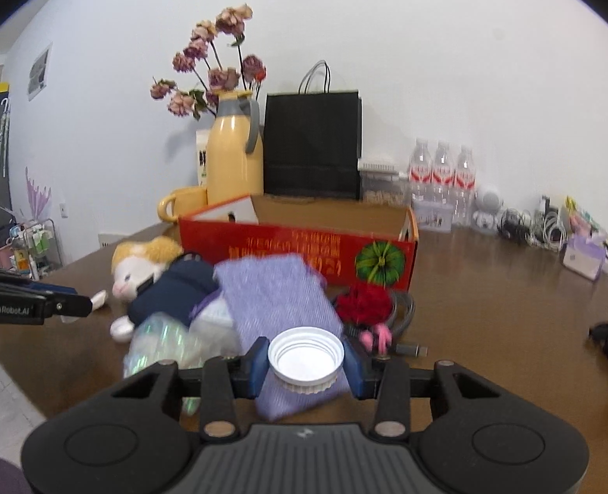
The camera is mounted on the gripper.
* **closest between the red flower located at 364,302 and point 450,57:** The red flower located at 364,302
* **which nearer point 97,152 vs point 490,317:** Point 490,317
